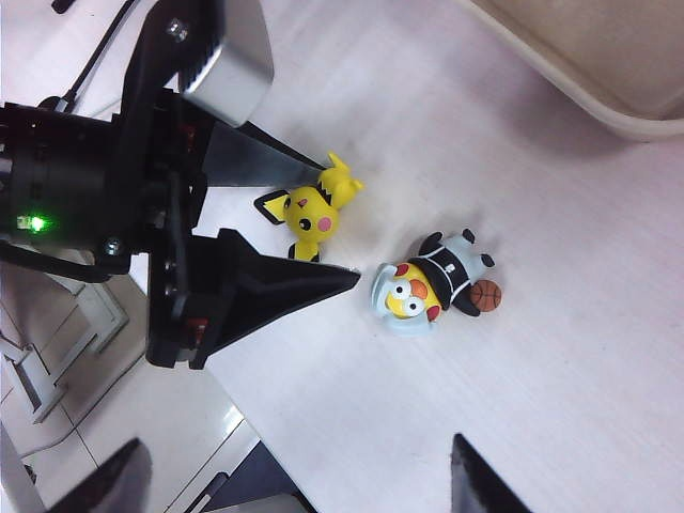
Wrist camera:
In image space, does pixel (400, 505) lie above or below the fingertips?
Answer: Below.
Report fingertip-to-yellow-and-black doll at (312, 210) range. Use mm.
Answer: ~179 millimetres.
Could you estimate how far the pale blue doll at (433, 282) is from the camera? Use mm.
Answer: ~235 millimetres.
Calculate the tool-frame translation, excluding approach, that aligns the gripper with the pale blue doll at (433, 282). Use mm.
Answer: 47 millimetres to the right; 52 millimetres down.
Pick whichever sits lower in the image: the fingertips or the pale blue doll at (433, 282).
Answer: The fingertips.
